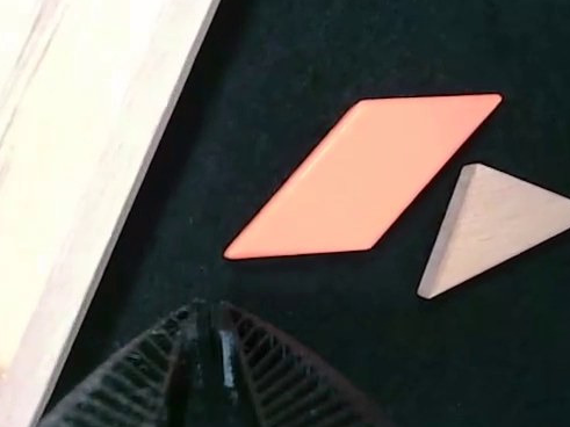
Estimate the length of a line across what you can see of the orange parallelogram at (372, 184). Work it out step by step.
Actual size ≈ 2.6 cm
Opposite edges: (323, 141), (402, 211)
Apparent size = √((402 − 323)² + (211 − 141)²) = 106 px
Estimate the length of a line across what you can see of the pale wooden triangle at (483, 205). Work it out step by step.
Actual size ≈ 2.6 cm
Opposite edges: (465, 168), (510, 258)
Apparent size = √((510 − 465)² + (258 − 168)²) = 101 px
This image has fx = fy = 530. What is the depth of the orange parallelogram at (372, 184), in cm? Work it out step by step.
Distance = focal length × actual size ÷ apparent size = 530 × 2.6 ÷ 106 = 13.0 cm
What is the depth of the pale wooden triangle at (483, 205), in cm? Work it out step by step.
Distance = focal length × actual size ÷ apparent size = 530 × 2.6 ÷ 101 = 13.6 cm
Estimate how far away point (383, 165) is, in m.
0.129
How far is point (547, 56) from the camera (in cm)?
13.8
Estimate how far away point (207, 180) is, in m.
0.131
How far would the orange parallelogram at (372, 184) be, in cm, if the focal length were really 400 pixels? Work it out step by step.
Distance = focal length × actual size ÷ apparent size = 400 × 2.6 ÷ 106 = 9.8 cm
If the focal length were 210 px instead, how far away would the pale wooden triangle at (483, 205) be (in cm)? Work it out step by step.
Distance = focal length × actual size ÷ apparent size = 210 × 2.6 ÷ 101 = 5.4 cm
